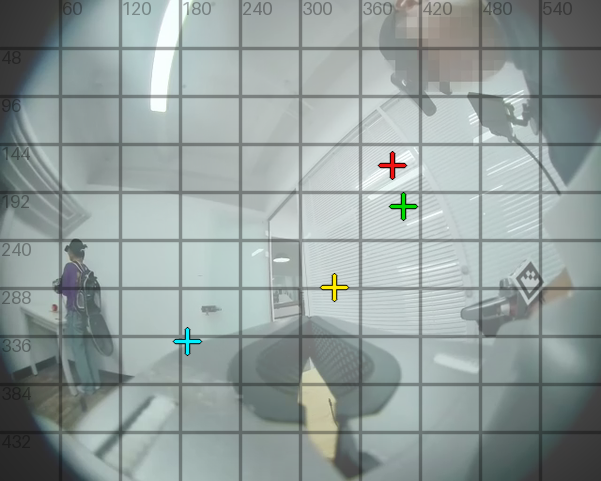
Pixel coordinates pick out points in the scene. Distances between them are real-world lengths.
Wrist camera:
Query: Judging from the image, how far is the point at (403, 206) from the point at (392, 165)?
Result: around 0.27m
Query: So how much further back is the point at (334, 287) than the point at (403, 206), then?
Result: around 0.33m
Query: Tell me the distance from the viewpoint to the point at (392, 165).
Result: around 0.71m
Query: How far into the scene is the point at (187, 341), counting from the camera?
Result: around 1.13m
